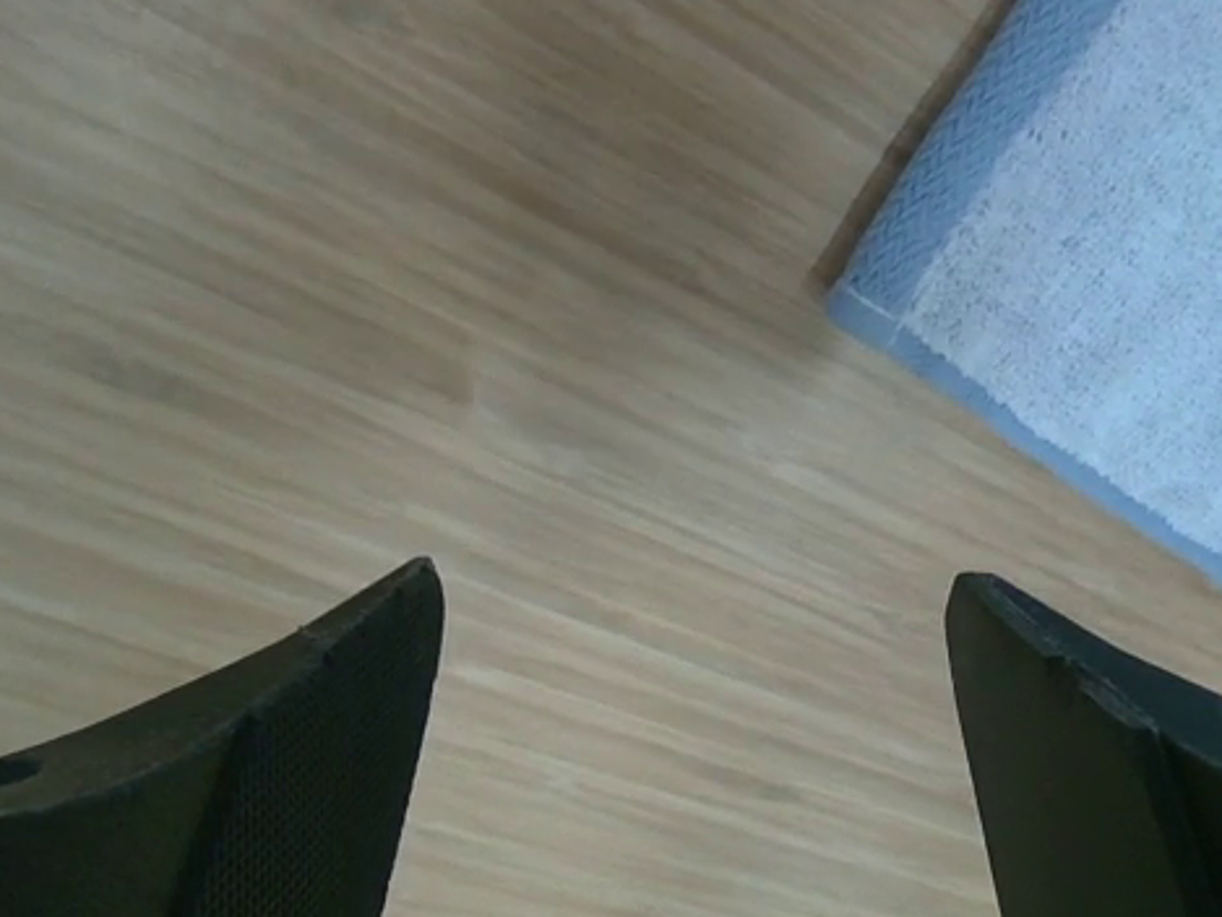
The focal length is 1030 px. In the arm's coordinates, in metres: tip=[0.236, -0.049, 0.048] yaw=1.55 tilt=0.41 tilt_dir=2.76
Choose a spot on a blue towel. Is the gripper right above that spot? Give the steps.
Blue towel: at (1220, 235)
Going straight down, the gripper lands at: (670, 465)
Error right in the picture ≈ 0.096 m
Error up in the picture ≈ 0.039 m
Picture right, in the arm's axes = (cos(yaw), sin(yaw)) = (cos(1.55), sin(1.55)) = (0.021, 1.000)
Picture up, in the arm's axes = (-sin(yaw), cos(yaw)) = (-1.000, 0.021)
Move = error right × picture right + error up × picture up = 0.096 × (0.021, 1.000) + 0.039 × (-1.000, 0.021) = (-0.037, 0.097) m
New position = tip + move = (0.236, -0.049) + (-0.037, 0.097) = (0.199, 0.048) m
Distance to move = √((-0.037)² + 0.097²) = 0.104 m
Lined up (within 0.02 m)? 0.104 ≥ 0.02, so no
